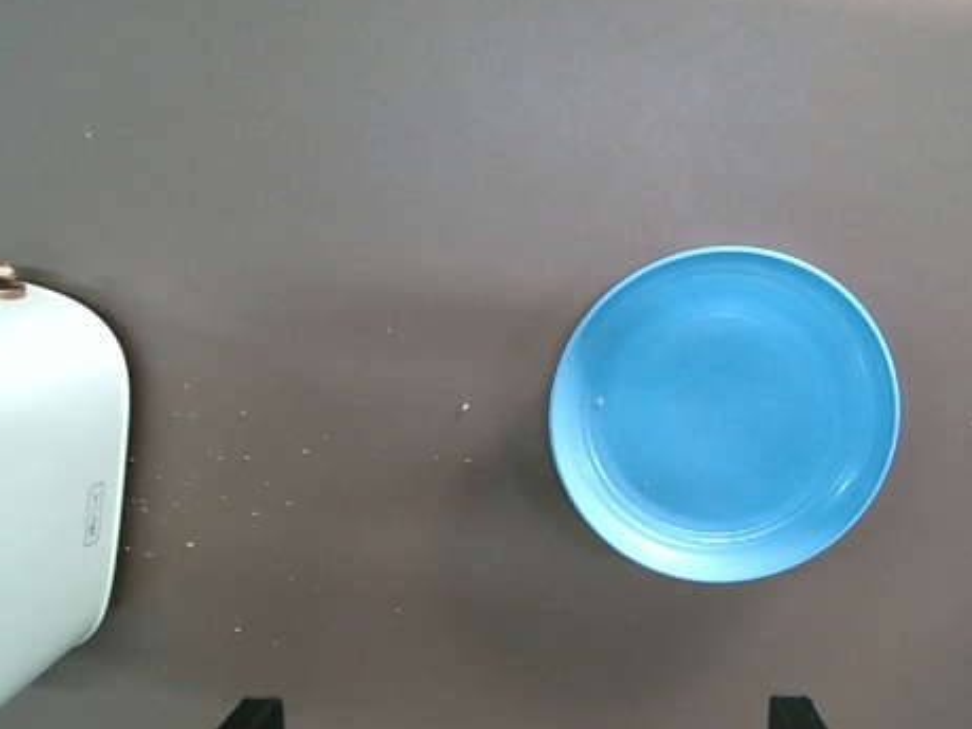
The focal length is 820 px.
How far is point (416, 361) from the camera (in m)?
0.486
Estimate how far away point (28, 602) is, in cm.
42.0
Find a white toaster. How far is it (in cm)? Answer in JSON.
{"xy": [11, 374], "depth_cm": 38.4}
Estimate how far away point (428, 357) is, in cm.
48.6
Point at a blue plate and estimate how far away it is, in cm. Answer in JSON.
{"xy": [727, 388], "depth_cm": 48.2}
